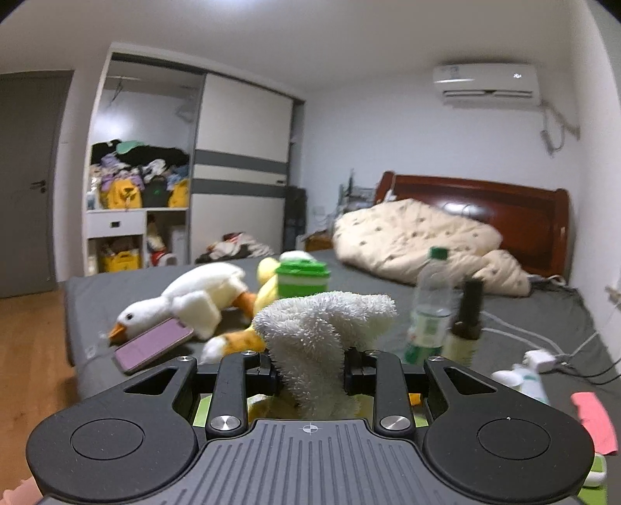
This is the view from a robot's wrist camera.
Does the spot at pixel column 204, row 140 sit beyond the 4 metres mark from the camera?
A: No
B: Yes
A
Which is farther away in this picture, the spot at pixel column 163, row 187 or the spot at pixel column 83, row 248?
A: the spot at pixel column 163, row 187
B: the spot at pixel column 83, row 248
A
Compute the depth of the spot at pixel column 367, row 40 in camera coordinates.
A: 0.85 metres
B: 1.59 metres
B
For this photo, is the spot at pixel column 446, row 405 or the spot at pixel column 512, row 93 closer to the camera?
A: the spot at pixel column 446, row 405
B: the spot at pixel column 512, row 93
A
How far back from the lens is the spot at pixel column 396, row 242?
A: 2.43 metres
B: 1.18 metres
B
